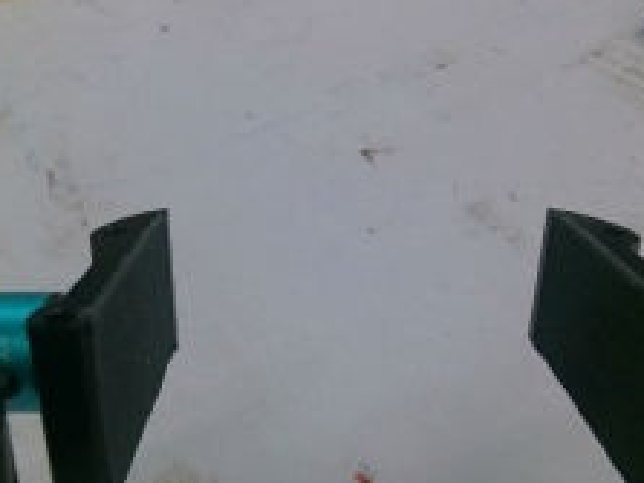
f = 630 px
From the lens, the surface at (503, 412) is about 173 mm away.
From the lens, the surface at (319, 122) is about 271 mm away.
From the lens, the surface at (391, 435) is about 169 mm away.
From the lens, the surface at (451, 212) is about 229 mm away.
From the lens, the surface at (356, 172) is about 246 mm away.
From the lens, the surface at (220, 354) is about 188 mm away.
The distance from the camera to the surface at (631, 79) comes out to 287 mm.
